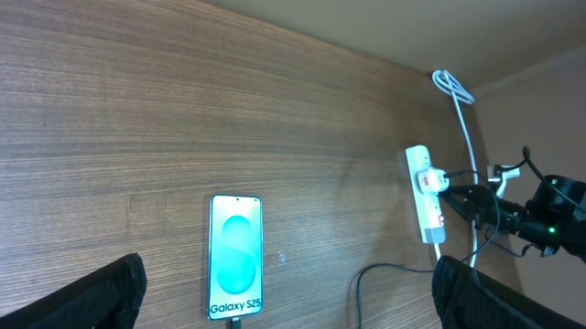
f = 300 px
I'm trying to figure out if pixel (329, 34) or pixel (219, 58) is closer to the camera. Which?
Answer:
pixel (219, 58)
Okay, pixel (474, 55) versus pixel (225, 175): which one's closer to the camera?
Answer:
pixel (225, 175)
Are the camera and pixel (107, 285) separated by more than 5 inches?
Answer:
no
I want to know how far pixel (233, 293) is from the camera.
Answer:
about 14 inches
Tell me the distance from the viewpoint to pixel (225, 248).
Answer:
about 14 inches
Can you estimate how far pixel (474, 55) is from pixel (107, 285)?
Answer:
about 34 inches
